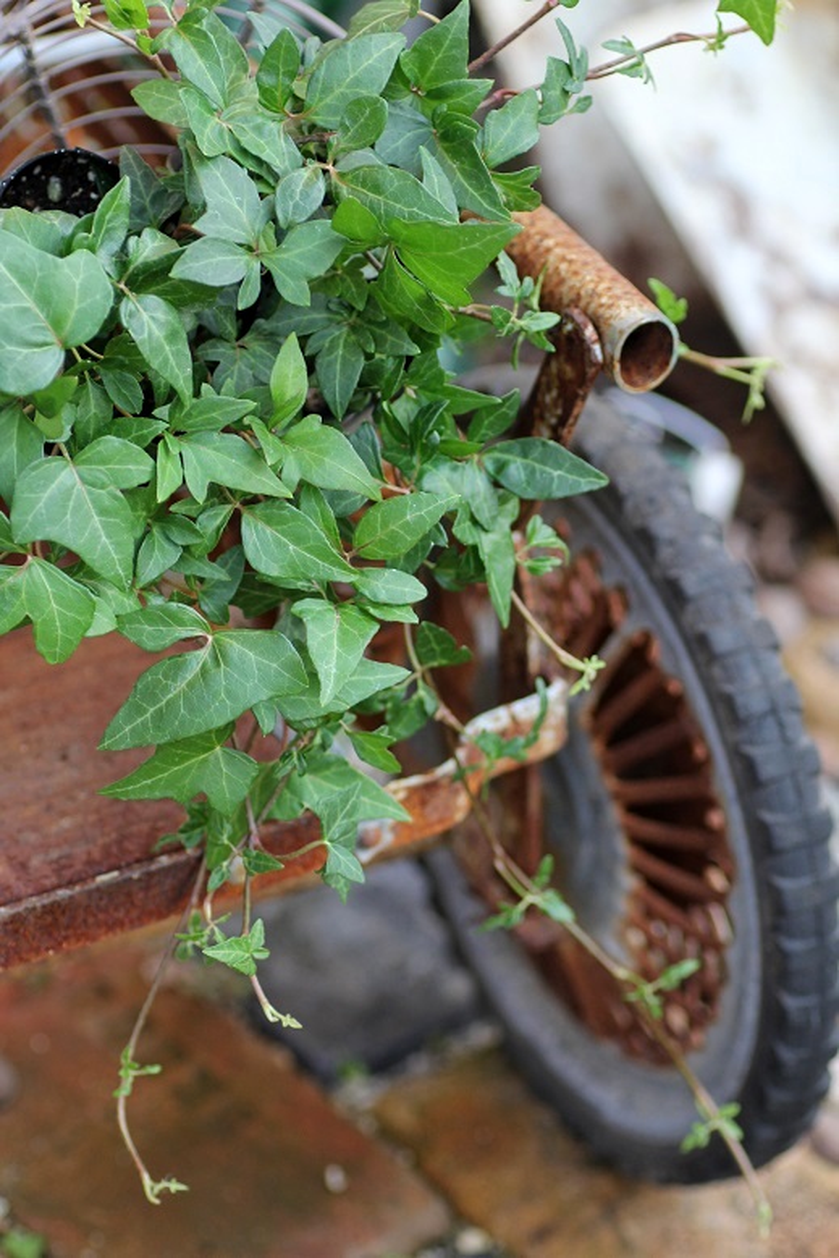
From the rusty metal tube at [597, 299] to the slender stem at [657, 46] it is 0.092 m.
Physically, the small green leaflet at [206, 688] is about 0.068 m in length.
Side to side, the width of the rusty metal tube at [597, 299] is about 0.026 m.
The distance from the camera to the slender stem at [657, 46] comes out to 0.766 m.
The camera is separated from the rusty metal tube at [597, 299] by 0.761 m.
